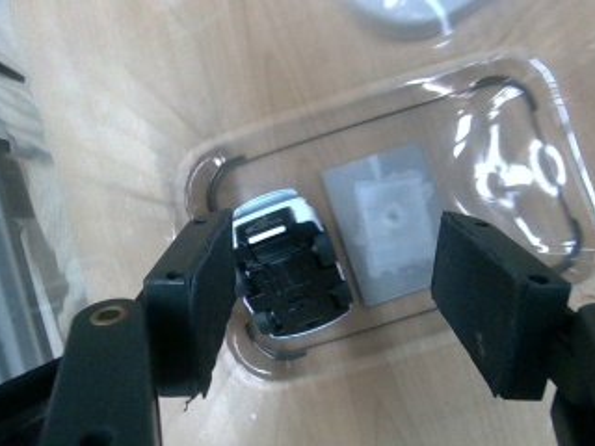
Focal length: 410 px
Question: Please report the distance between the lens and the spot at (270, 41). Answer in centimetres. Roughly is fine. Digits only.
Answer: 21

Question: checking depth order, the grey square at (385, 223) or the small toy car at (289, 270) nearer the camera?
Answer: small toy car

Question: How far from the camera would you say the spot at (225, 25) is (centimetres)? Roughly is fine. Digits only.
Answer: 21

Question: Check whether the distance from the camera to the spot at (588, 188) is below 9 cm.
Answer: no

